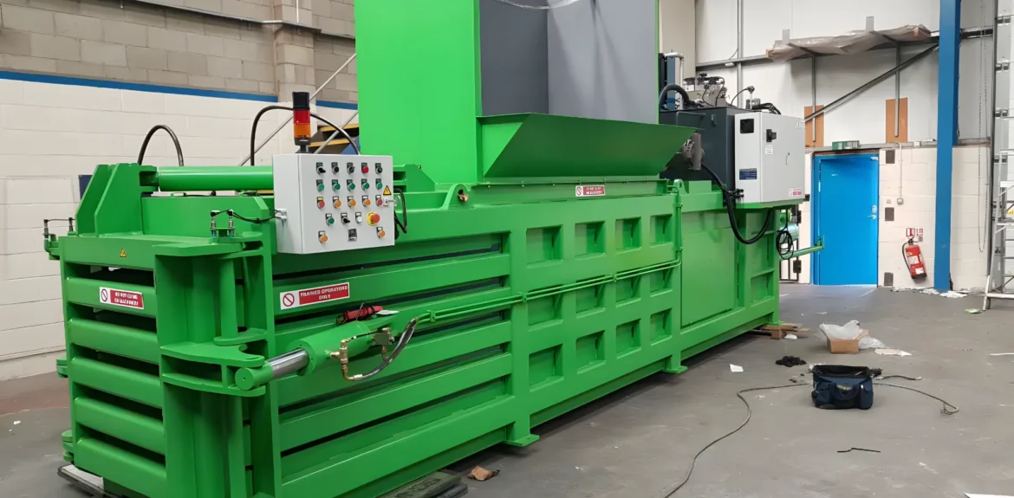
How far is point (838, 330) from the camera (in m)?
5.730
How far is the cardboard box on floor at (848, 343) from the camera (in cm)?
559.0
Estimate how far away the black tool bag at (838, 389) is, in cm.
421.9
